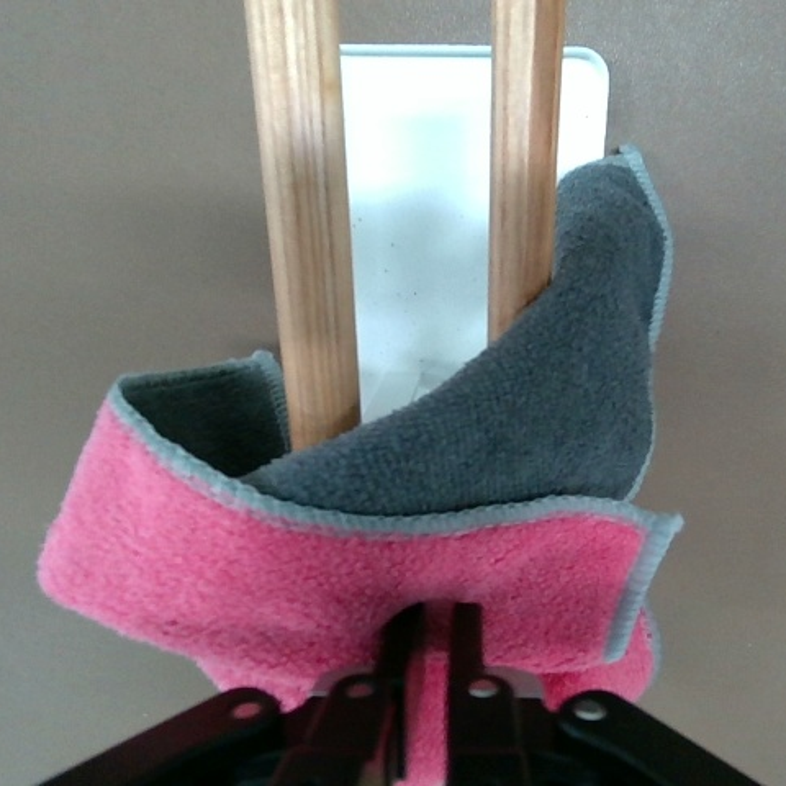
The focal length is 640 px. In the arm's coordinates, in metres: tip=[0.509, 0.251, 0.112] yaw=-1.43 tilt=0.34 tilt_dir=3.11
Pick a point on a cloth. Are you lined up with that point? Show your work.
Cloth: pixel (246, 555)
Spot straight below the gripper: (465, 436)
Error right in the image ~ -0.028 m
Error up in the image ~ 0.052 m, after correcting for the viewing angle (in raw pixels, the point is below the landing spot)
Image right, in the arm's axes = (cos(yaw), sin(yaw)) = (cos(-1.43), sin(-1.43)) = (0.140, -0.990)
Image up, in the arm's axes = (-sin(yaw), cos(yaw)) = (0.990, 0.140)
Move = error right * image right + error up * image up = -0.028 * (0.140, -0.990) + 0.052 * (0.990, 0.140) = (0.048, 0.035) m
New position = tip + move = (0.509, 0.251) + (0.048, 0.035) = (0.557, 0.286) m
Distance to move = sqrt(0.048**2 + 0.035**2) = 0.059 m
Lined up (within 0.02 m)? 0.059 >= 0.02, so no
